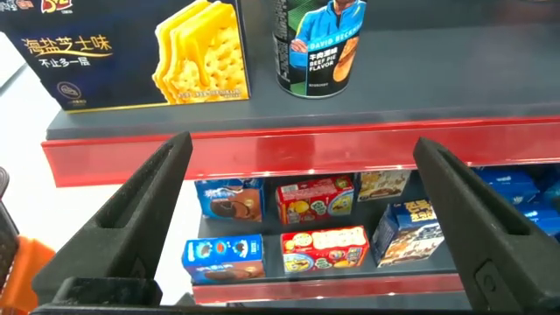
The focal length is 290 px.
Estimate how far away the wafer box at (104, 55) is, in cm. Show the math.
Actual size: about 17.6 cm
Opposite edges: (22, 55), (244, 55)
Apparent size = 244 - 22 = 222 px
Distance from the camera = focal length * actual size / apparent size = 290 * 17.6 / 222 = 23.0 cm
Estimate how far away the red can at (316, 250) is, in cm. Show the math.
Actual size: about 16.0 cm
Opposite edges: (282, 254), (368, 245)
Apparent size = sqrt((368 - 282)^2 + (254 - 245)^2) = 86 px
Distance from the camera = focal length * actual size / apparent size = 290 * 16.0 / 86 = 54.0 cm
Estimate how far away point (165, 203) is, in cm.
10.1
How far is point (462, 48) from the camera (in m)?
0.311
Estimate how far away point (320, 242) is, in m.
0.533
